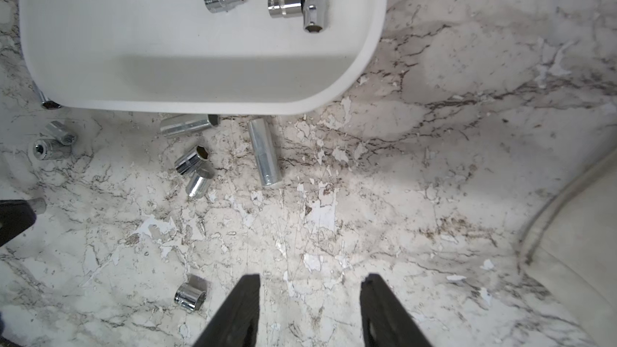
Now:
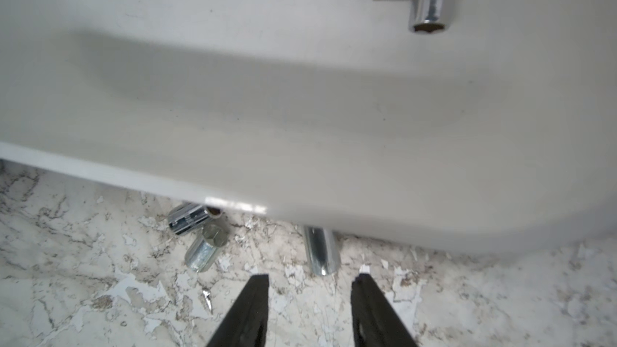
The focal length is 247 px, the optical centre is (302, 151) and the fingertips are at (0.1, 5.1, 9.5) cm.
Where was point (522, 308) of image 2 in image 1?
[400, 199]
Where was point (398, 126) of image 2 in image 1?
[306, 87]
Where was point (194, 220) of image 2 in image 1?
[191, 163]
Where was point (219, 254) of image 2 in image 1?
[208, 188]
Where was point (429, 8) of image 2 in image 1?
[310, 17]
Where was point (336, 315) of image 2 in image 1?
[285, 222]
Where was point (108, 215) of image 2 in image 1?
[137, 174]
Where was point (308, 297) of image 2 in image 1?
[266, 212]
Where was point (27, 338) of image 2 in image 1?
[80, 276]
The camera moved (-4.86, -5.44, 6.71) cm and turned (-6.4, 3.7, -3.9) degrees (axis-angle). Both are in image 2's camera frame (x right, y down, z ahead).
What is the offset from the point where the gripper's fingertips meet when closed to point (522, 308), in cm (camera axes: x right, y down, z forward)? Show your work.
In image 1: (400, 199)
Lens distortion: small
With the camera's turn undone = (400, 199) rotated by (6.4, -3.7, 3.9) degrees = (378, 176)
Disparity in x = 378 - 522 = -144 px
Pixels from centre = 378 - 302 = 76 px
Depth = (focal length · move right - pixels from centre · move ahead) / disparity = (247 · (-4.86) - 76 · 6.71) / (-144) = (-1200.42 - 509.96) / (-144) = -1710.38 / (-144) = 11.9 cm
Right of the camera ≈ 10.6 cm
Down from the camera ≈ 7.1 cm
From the fingertips = (right, down, depth) - fingertips = (10.6, 7.1, 11.9) - (0.1, 5.1, 9.5) = (10.5, 2.0, 2.4) cm
Between the fingers? no
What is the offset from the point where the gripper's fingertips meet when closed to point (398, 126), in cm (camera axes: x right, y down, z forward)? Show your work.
In image 1: (306, 87)
Lens distortion: small
With the camera's turn undone = (306, 87) rotated by (6.4, -3.7, 3.9) degrees = (295, 56)
Disparity in x = 295 - 398 = -103 px
Pixels from centre = 295 - 302 = -7 px
Depth = (focal length · move right - pixels from centre · move ahead) / disparity = (247 · (-4.86) - (-7) · 6.71) / (-103) = (-1200.42 - (-46.97)) / (-103) = -1153.45 / (-103) = 11.2 cm
Right of the camera = (x - centre x) · depth / focal length = (398 - 302) · 11.2 / 247 = 4.4 cm
Down from the camera = (y - centre y) · depth / focal length = (126 - 151) · 11.2 / 247 = -1.1 cm
From the fingertips = (right, down, depth) - fingertips = (4.4, -1.1, 11.2) - (0.1, 5.1, 9.5) = (4.3, -6.2, 1.7) cm
Between the fingers? no
